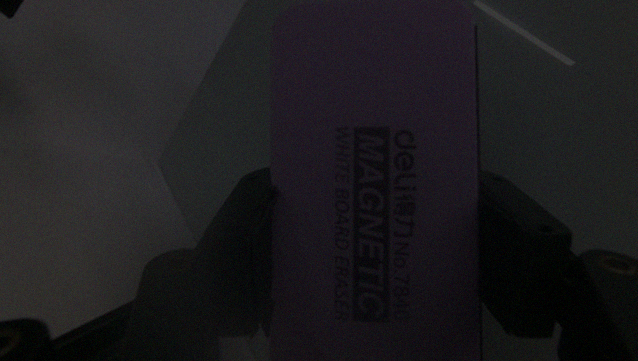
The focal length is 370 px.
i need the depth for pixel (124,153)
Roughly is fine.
0.25 m.
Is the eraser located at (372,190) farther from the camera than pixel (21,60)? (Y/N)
N.
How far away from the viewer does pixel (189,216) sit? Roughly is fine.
0.22 m.
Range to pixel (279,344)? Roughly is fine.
0.09 m.
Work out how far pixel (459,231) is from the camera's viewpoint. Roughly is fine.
0.08 m.
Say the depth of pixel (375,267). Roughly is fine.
0.08 m.
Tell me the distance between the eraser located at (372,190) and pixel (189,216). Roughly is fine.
0.17 m.
